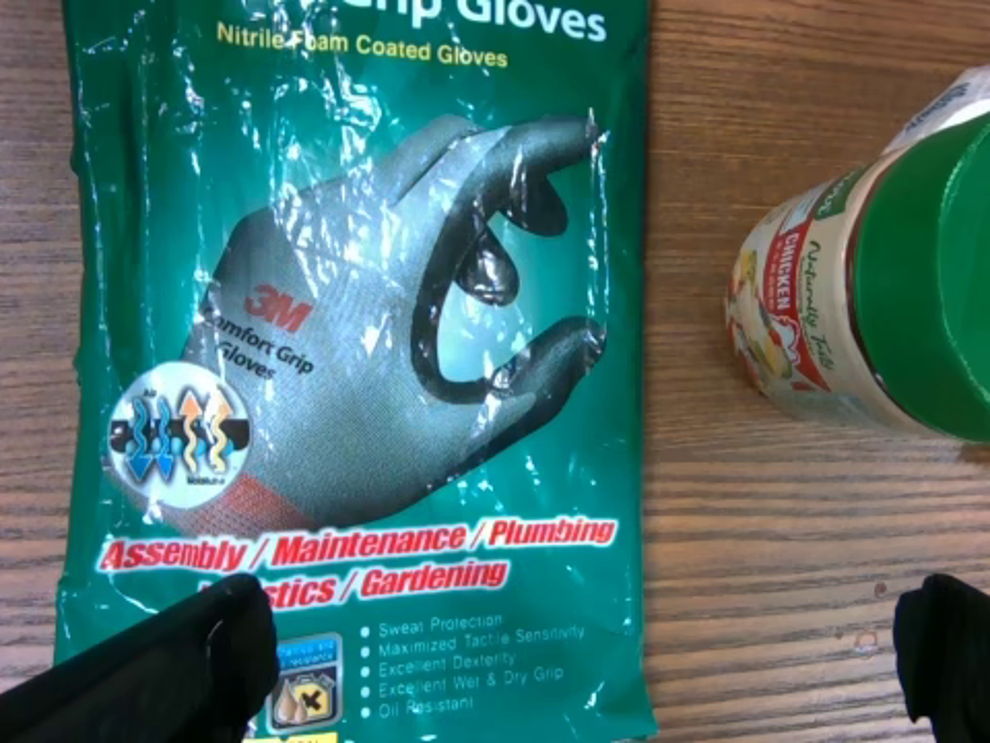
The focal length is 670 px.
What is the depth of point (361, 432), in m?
0.155
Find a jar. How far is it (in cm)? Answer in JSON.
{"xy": [976, 289], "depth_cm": 11.6}
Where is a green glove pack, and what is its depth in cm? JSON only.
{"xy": [361, 157], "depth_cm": 15.5}
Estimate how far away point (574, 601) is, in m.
0.169
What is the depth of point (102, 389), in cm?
14.3
